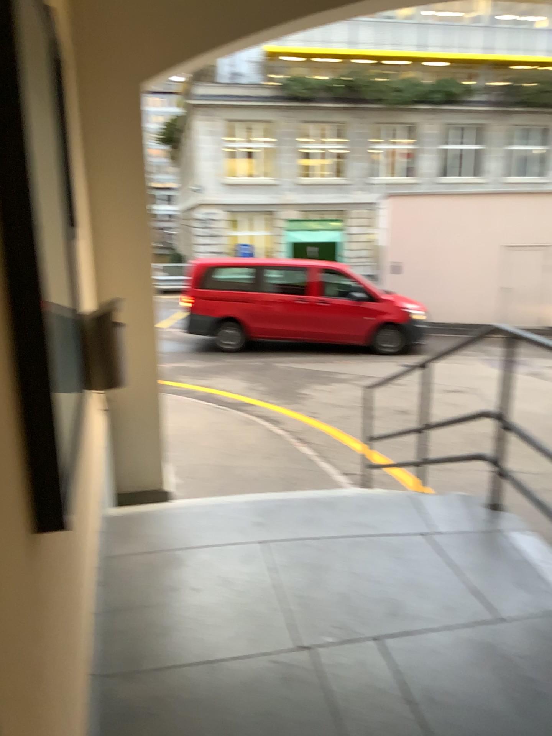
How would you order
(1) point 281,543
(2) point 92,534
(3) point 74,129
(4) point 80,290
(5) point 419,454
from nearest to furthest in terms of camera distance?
(2) point 92,534
(1) point 281,543
(4) point 80,290
(3) point 74,129
(5) point 419,454

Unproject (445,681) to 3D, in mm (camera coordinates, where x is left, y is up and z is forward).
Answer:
(-543, -1022, 1937)

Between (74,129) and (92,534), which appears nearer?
(92,534)

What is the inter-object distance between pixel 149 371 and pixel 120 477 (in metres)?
0.89

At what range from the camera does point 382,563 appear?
8.54 ft

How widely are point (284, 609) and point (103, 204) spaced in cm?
324

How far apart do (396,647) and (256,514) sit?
44.3 inches

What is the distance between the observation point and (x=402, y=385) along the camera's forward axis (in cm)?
455

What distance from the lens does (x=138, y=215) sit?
15.0 ft

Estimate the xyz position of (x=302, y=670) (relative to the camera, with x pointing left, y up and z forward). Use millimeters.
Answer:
(-89, -1013, 1991)

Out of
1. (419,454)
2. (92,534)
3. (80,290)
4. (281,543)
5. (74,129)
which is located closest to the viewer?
(92,534)

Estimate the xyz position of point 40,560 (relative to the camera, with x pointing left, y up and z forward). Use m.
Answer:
(0.40, -0.34, 1.05)

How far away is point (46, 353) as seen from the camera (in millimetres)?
1076

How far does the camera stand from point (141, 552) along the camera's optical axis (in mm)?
2723

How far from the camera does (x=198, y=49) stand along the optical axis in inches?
169

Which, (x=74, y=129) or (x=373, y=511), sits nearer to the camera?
(x=373, y=511)

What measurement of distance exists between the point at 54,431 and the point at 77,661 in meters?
0.72

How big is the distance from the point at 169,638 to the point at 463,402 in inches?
87.9

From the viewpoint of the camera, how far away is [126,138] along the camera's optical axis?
4391 millimetres

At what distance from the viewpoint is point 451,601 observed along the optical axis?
7.66 feet

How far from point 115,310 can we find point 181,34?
203 centimetres

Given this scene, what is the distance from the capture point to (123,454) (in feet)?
15.9
